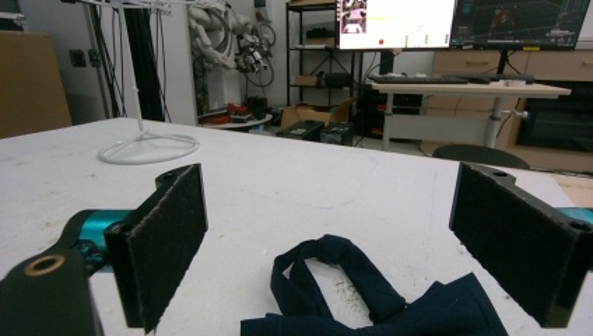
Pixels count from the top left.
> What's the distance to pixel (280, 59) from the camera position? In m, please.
3.444 metres.
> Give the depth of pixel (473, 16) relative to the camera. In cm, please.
156.8 centimetres.
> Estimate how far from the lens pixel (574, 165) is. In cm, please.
207.2 centimetres.
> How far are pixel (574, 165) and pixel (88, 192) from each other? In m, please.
2.758 metres.
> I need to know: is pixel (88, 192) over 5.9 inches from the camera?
Yep.
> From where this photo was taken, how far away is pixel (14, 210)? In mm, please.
275 millimetres.
